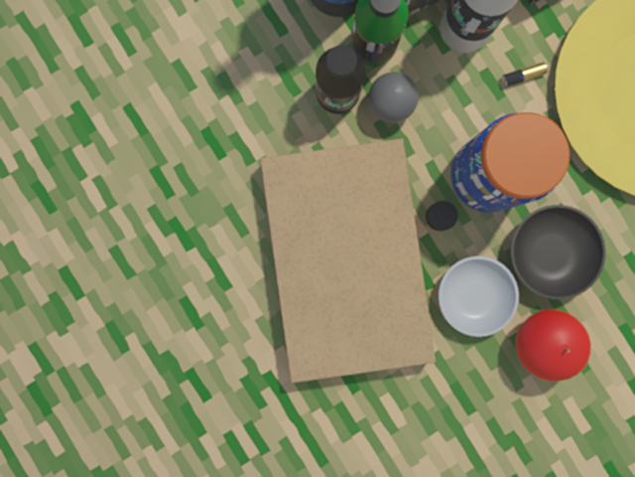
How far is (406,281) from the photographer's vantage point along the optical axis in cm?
72.1

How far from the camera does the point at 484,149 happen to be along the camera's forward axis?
2.033 ft

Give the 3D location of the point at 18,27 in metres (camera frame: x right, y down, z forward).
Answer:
(-0.353, -0.248, 0.769)

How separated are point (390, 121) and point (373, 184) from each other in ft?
0.24

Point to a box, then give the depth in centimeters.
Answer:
(347, 260), 72.2 centimeters

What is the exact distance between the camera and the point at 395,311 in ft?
2.36

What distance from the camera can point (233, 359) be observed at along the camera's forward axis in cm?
75.5

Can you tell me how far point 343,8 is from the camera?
0.74 metres

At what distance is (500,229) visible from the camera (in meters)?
0.76

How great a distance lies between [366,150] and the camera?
2.384 feet

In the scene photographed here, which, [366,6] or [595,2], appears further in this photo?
[595,2]

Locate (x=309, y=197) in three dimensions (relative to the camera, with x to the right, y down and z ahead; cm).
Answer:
(-0.9, -4.6, 72.5)

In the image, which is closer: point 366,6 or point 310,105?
point 366,6

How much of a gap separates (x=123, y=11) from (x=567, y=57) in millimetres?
519

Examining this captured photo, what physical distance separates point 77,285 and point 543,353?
0.53m

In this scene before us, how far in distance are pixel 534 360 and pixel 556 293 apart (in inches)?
3.46

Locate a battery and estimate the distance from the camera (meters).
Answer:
(524, 74), 0.752 meters

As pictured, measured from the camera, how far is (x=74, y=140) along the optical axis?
30.08 inches
